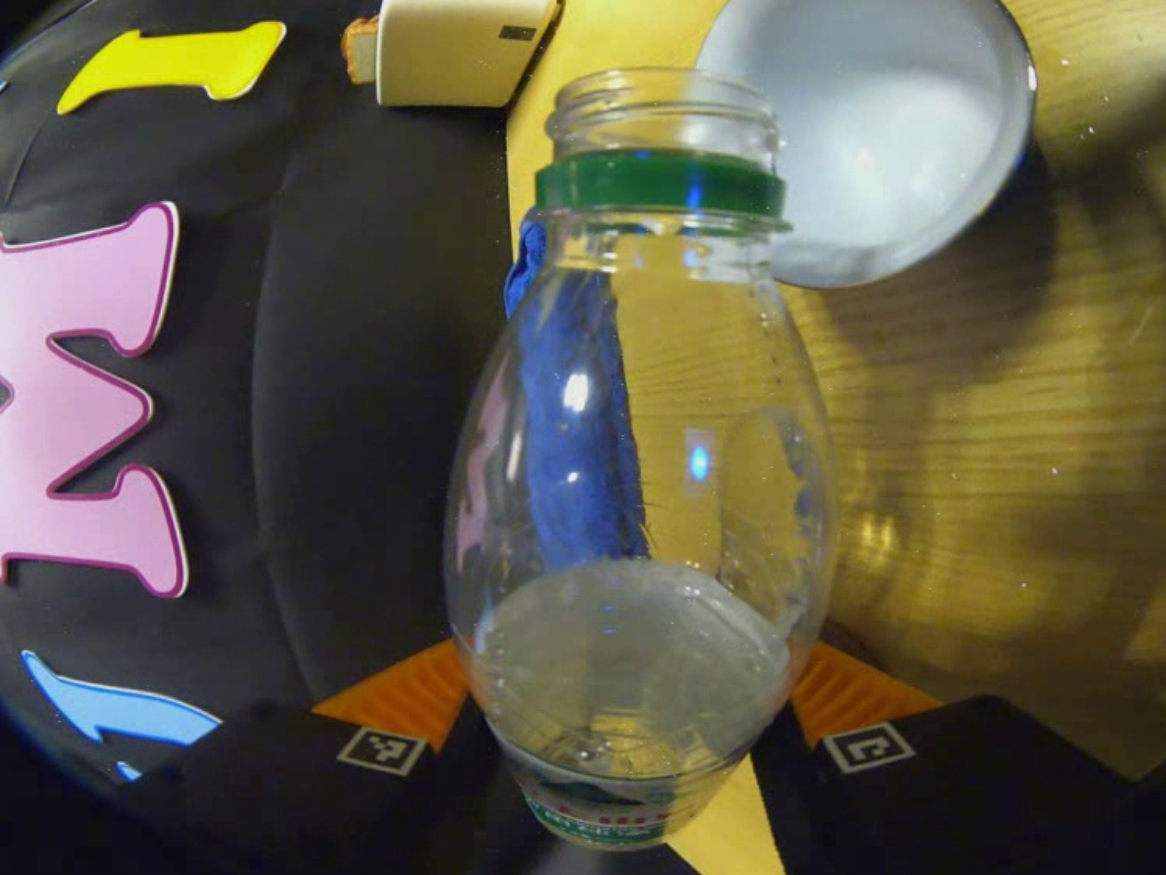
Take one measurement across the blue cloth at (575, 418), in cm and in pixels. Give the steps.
Real span ≈ 1.5 cm
Edge pixels: (525, 425), (629, 411)
Span in the image = sqrt((629 - 525)^2 + (425 - 411)^2) = 105 px
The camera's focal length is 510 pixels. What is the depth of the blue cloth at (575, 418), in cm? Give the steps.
Depth = focal length * real span / span in the image = 510 * 1.5 / 105 = 7.3 cm
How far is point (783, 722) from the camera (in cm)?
8.0
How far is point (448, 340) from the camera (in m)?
0.441
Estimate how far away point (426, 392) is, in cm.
42.1
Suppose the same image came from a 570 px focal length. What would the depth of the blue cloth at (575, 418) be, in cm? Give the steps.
Depth = focal length * real span / span in the image = 570 * 1.5 / 105 = 8.1 cm
